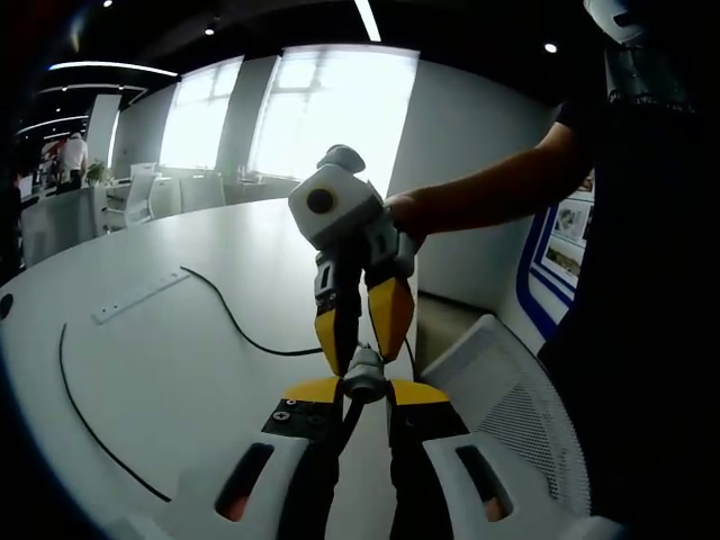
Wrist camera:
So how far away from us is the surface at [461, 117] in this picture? Roughly 1.75 m from the viewpoint.
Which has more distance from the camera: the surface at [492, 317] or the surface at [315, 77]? The surface at [315, 77] is further.
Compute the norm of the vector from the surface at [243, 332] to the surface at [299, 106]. Just about 2.81 m.
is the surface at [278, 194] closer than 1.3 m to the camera no
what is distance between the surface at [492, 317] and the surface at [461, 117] About 2.20 m.
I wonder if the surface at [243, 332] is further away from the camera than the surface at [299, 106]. no
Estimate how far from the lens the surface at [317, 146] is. About 2.33 m.
